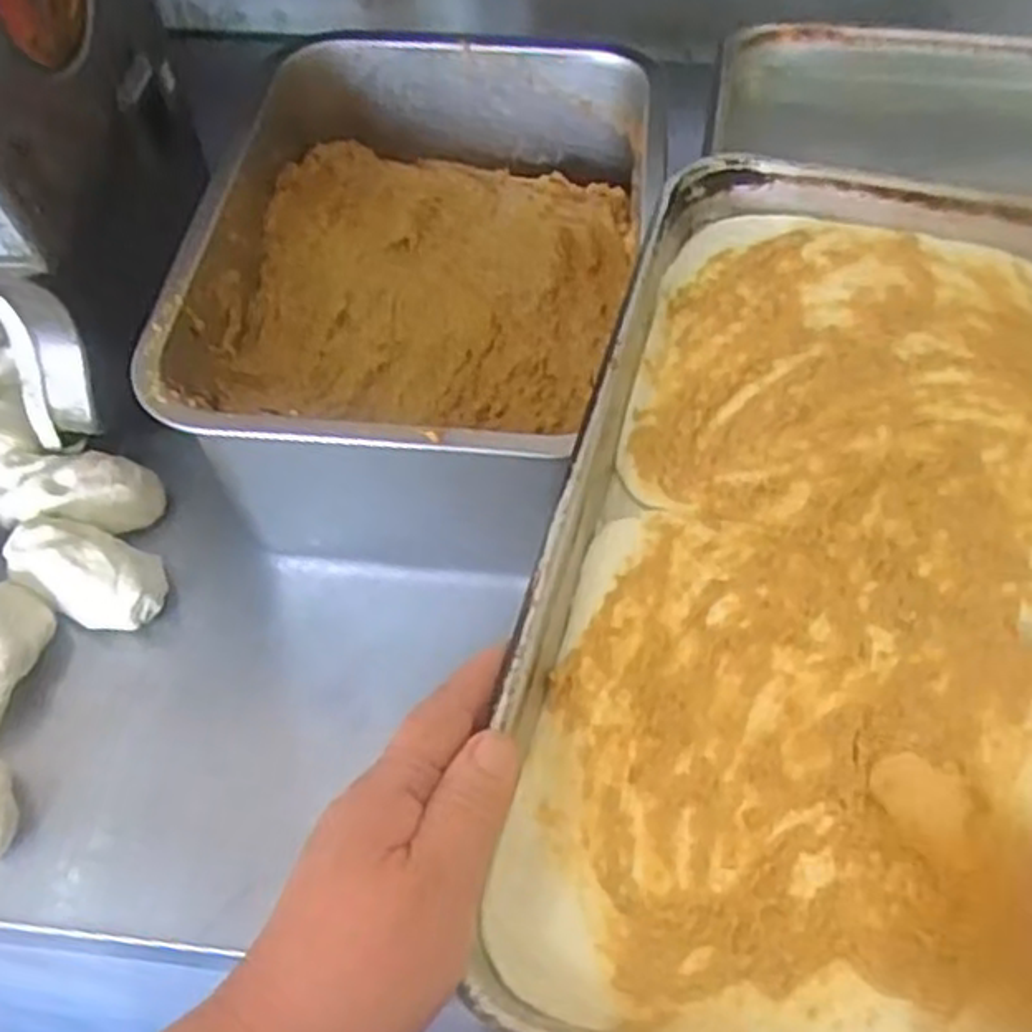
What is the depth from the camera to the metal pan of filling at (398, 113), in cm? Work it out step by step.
Edges: (408, 34), (408, 567)
Actual size across the line of sight ≈ 33.6 cm
Size in the image = 567 - 34 = 533 px
Focal length ≈ 1020 px
Distance = focal length · actual size / size in the image = 1020 · 33.6 / 533 = 64.3 cm
